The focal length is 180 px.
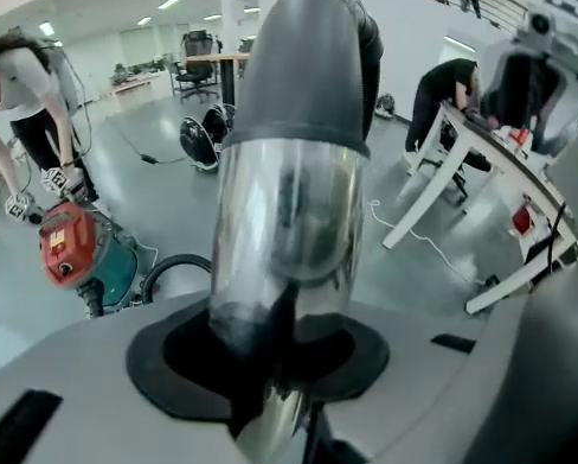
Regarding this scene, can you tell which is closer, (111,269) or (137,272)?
(111,269)

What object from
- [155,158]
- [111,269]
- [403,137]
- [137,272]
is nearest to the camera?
[111,269]

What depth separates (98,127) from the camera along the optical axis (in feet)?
4.796

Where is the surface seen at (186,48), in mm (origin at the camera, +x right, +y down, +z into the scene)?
(-1506, -2902, 1605)

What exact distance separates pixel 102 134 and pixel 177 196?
6.741ft

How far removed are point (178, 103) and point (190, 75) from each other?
1.778ft

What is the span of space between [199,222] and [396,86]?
149.47 inches

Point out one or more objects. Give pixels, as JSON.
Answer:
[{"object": "tube", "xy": [289, 221]}]

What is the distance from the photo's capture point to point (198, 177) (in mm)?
1146

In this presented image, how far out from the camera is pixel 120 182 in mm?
979

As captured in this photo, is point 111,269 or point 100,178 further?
point 100,178

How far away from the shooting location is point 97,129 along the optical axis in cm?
141.9

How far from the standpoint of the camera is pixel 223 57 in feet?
2.999

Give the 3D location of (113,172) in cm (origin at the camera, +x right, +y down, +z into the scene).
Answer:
(-150.2, -46.3, 102.2)

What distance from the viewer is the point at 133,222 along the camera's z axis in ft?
2.735

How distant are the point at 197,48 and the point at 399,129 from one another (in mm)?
3538

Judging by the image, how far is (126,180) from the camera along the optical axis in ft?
3.282

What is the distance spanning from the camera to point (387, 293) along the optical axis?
35.10 inches
